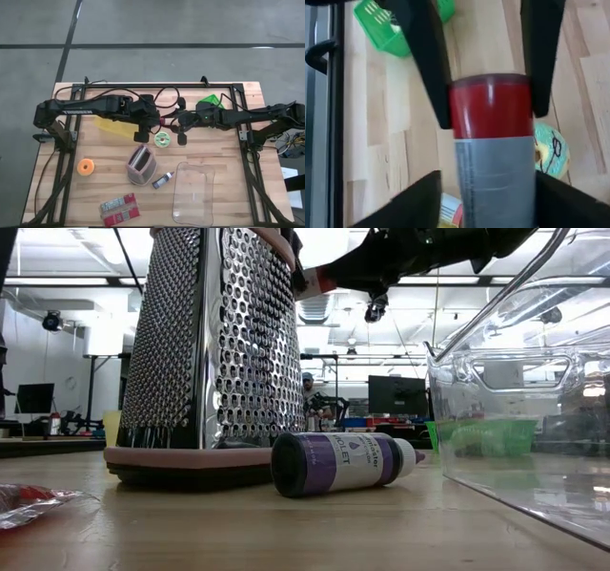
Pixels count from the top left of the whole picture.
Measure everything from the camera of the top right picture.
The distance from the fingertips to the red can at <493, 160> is 28 mm.
